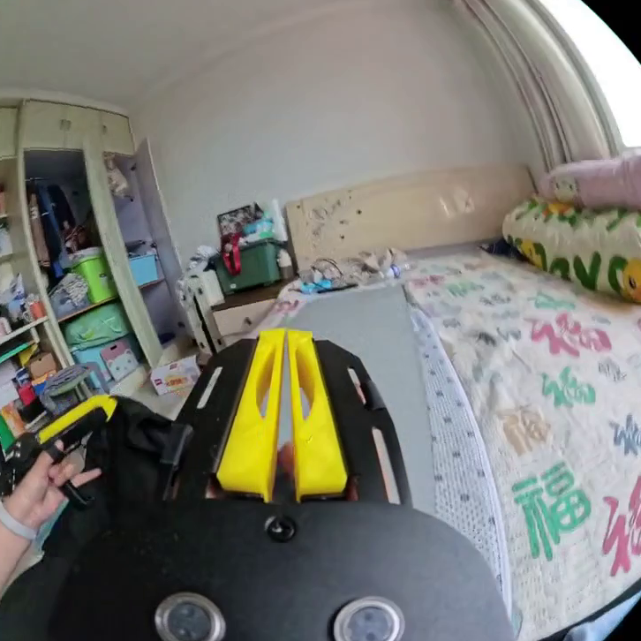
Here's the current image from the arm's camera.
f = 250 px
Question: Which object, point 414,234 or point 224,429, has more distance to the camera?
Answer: Point 414,234.

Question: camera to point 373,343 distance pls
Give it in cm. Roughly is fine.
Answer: 66cm.

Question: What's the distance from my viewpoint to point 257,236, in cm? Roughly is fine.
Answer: 181cm.

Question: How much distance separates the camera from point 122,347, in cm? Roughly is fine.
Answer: 181cm.

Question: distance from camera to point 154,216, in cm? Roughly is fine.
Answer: 214cm.

